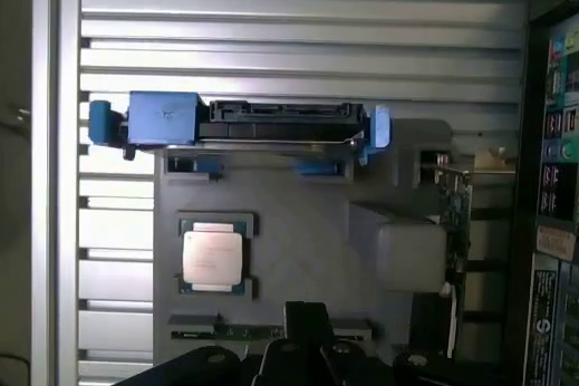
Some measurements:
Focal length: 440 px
Query: Width across the square silver processor chip at pixel (214,257), please.
Result: 43 millimeters
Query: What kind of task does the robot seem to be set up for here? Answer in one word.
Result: Assembly
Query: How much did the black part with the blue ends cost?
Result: The photo can't tell me what that part cost.
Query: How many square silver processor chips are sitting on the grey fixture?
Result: There is one square silver processor chip on the grey fixture.
